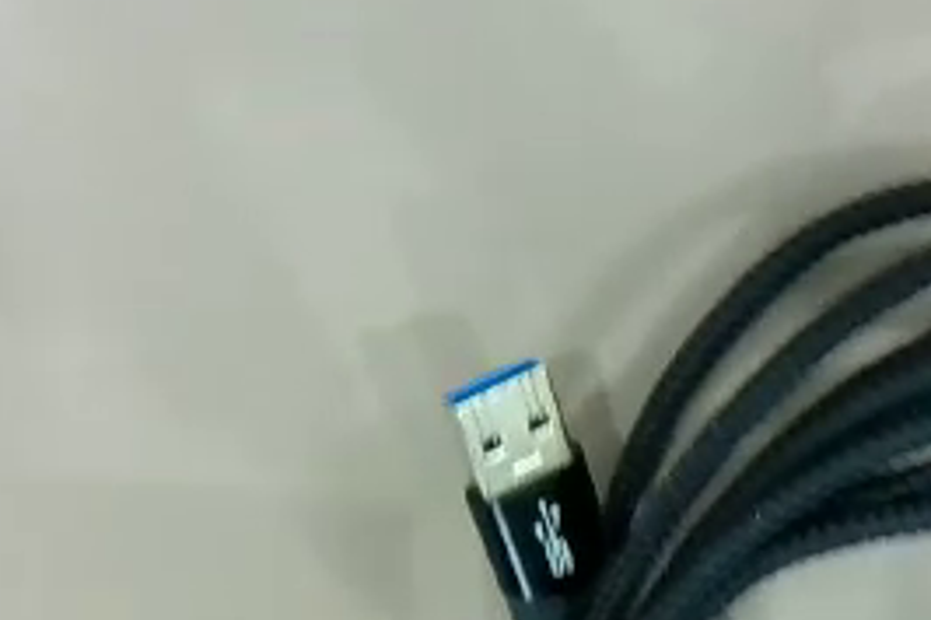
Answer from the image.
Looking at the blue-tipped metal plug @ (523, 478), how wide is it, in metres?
0.015 m

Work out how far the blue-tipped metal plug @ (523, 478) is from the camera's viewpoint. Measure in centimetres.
14.9 cm

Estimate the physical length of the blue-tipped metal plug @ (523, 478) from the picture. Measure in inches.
1.2 in

